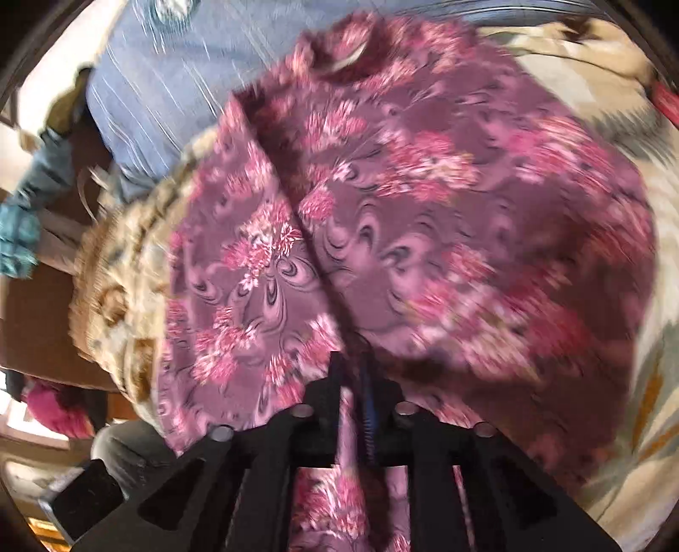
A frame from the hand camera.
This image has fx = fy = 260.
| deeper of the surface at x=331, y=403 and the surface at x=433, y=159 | the surface at x=433, y=159 |
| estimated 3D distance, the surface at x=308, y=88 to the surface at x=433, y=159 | 8 inches |
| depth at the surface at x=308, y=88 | 9 inches |
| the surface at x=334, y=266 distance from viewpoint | 6 inches |
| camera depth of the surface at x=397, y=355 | 5 inches |
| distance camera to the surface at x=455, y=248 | 5 inches |
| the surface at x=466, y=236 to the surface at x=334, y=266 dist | 3 inches |
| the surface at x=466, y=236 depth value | 4 inches |
